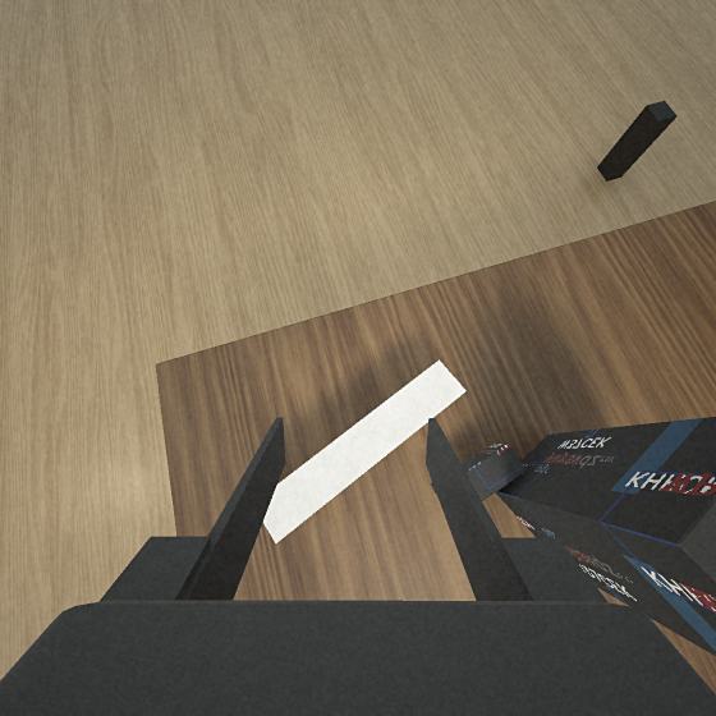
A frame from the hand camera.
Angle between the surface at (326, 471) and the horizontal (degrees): 0
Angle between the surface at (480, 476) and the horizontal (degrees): 0
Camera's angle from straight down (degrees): 17
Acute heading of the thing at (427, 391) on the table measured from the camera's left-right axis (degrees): 37
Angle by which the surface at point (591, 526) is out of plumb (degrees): 0
